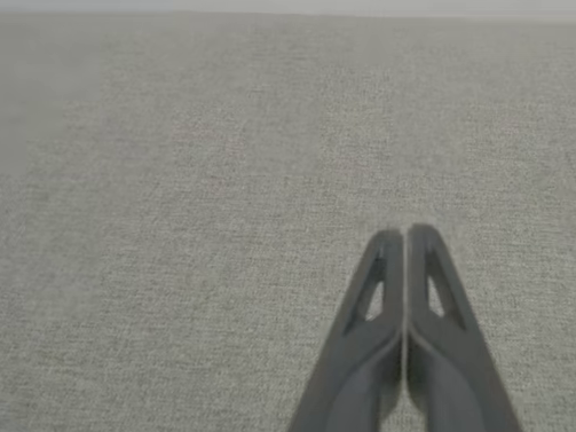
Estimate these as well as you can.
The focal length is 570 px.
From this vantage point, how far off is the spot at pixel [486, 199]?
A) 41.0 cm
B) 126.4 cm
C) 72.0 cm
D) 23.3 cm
D)
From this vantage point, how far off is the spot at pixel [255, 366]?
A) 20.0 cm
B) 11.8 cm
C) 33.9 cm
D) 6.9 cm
A)
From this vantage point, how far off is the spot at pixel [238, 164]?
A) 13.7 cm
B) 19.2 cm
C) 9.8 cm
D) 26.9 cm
D)
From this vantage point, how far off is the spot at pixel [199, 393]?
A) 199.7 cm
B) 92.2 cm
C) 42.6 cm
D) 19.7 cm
D)
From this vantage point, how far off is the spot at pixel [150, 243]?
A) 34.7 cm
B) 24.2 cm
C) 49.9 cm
B)
